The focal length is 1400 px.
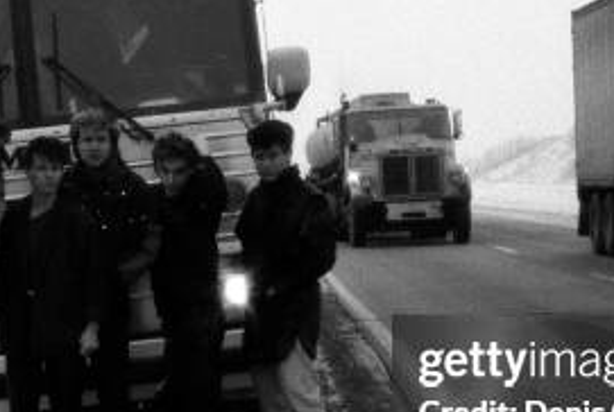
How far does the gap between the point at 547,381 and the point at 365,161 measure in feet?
55.6

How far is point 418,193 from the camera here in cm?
2648

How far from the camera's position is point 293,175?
6.66 m

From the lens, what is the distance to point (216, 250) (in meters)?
6.66

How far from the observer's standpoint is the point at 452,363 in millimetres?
10535

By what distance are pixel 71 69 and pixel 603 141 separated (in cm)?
1573

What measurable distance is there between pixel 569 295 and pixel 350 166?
12377 mm

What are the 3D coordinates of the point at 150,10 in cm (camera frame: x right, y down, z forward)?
(-82, -103, 736)

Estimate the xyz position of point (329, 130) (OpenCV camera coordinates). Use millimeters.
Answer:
(483, -1623, 30053)

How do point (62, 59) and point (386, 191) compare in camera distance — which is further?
point (386, 191)

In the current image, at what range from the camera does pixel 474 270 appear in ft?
62.1

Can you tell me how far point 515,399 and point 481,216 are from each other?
3002 cm

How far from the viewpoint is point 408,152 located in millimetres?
26724

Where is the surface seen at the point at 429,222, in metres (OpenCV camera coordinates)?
(2.29, 0.32, 26.35)

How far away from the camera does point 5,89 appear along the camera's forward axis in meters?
7.17

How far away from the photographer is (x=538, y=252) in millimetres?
22668

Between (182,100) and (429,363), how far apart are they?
14.8ft

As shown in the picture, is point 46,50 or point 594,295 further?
point 594,295

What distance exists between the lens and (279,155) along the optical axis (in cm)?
651

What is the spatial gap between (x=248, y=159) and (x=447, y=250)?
16.9m

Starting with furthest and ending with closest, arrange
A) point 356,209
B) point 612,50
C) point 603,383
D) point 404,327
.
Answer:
point 356,209 → point 612,50 → point 404,327 → point 603,383

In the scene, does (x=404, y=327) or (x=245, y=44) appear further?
(x=404, y=327)

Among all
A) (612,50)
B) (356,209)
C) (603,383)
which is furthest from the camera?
(356,209)
